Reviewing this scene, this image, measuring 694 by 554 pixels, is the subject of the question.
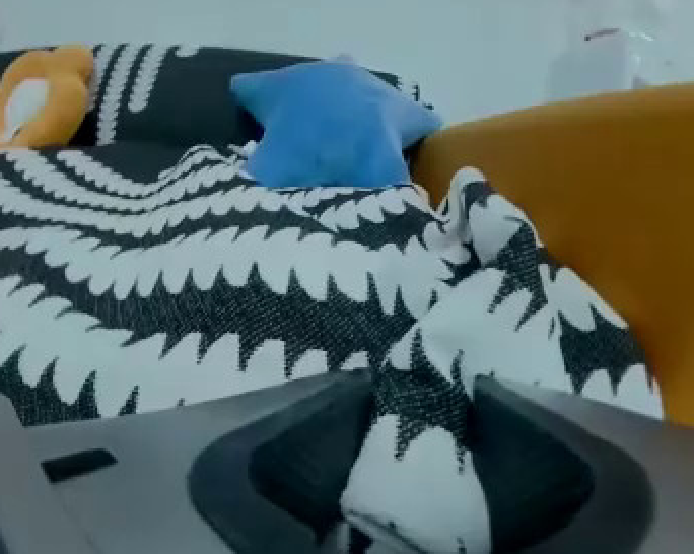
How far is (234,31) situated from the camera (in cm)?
54.0

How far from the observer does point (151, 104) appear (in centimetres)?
50.3

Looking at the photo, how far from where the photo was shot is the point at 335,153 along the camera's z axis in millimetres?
410

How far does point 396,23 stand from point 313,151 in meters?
0.461

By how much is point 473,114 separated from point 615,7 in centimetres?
51.8

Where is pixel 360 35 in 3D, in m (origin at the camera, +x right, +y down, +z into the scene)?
(0.004, -0.536, 0.570)

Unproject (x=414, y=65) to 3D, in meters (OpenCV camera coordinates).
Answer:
(0.140, -0.493, 0.605)

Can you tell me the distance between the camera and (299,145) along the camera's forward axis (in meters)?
0.410

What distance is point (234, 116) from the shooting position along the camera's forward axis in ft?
1.733

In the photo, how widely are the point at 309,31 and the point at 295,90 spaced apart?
0.955ft

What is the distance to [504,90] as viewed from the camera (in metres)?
0.641

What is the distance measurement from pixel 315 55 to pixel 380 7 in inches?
7.73

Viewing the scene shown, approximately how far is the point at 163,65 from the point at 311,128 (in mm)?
384

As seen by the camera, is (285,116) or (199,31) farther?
(199,31)

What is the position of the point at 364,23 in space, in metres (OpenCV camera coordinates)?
(0.011, -0.566, 0.560)

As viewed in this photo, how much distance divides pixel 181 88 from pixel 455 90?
0.606 m

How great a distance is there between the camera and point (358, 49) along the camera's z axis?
582 millimetres

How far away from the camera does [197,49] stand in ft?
1.674

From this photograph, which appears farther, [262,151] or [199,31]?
[199,31]

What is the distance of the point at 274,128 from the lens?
0.417 metres
